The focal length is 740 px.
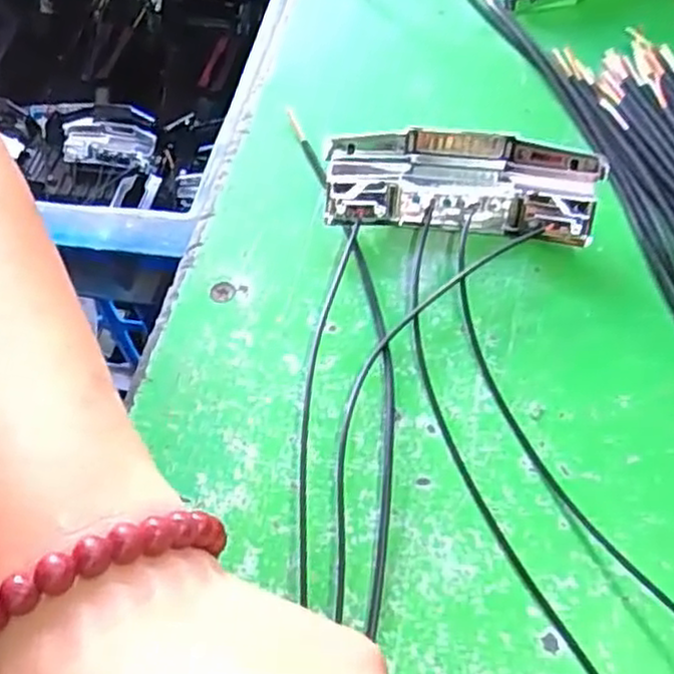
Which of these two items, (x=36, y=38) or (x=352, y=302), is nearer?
(x=352, y=302)

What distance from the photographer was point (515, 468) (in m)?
0.237

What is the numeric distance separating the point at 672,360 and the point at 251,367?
0.141 m

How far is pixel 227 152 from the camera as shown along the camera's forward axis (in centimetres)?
31.2

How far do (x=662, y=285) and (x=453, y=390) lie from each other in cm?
8.8

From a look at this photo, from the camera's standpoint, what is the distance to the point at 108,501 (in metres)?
0.165

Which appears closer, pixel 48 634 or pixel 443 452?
pixel 48 634

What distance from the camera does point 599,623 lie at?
8.50 inches

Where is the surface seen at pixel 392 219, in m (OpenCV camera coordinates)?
(0.021, -0.046, 0.285)

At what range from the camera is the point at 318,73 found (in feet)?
1.088

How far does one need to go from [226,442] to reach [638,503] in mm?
127

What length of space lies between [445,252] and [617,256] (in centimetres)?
6.1

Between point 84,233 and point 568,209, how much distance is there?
0.198 meters

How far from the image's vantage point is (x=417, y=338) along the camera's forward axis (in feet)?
0.855

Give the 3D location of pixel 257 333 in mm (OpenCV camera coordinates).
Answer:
(-29, -1, 263)

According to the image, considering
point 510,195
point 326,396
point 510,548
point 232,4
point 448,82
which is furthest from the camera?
point 232,4

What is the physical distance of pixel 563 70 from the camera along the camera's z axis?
324 mm

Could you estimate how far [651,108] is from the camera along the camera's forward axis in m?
0.315

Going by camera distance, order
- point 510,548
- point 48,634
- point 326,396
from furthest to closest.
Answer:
1. point 326,396
2. point 510,548
3. point 48,634

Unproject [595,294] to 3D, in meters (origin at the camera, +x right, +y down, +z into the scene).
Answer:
(0.091, -0.016, 0.271)

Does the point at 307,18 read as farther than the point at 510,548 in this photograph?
Yes

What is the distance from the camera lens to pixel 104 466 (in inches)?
6.78
